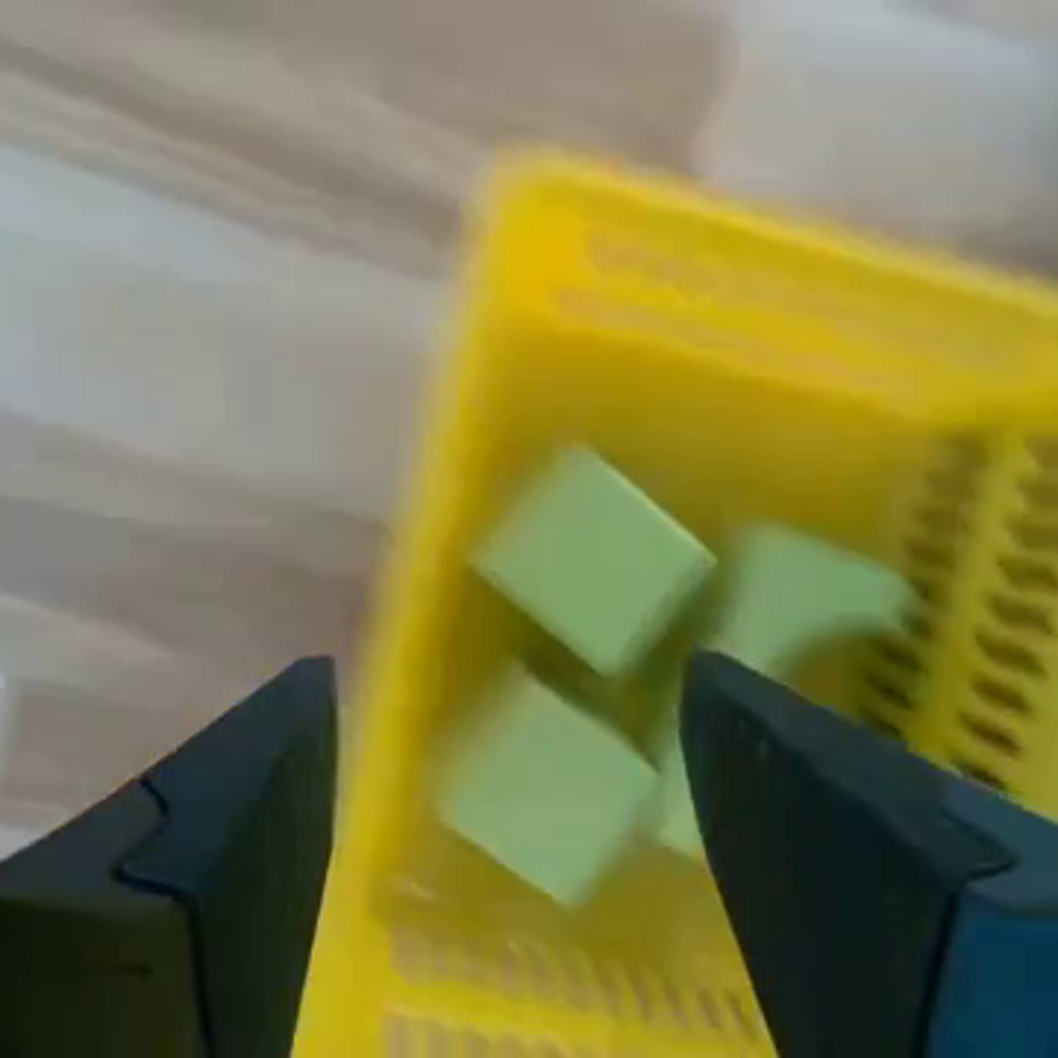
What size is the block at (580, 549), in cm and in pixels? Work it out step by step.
Real span ≈ 3.3 cm
Edges: (520, 500), (668, 622)
Apparent span = sqrt((668 - 520)^2 + (622 - 500)^2) = 192 px
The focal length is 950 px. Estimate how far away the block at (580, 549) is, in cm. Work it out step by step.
Depth = focal length * real span / apparent span = 950 * 3.3 / 192 = 16.3 cm
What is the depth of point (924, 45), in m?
0.193
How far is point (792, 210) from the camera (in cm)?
19.5
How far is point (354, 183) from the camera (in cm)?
19.1
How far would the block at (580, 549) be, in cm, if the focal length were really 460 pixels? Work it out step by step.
Depth = focal length * real span / apparent span = 460 * 3.3 / 192 = 7.9 cm
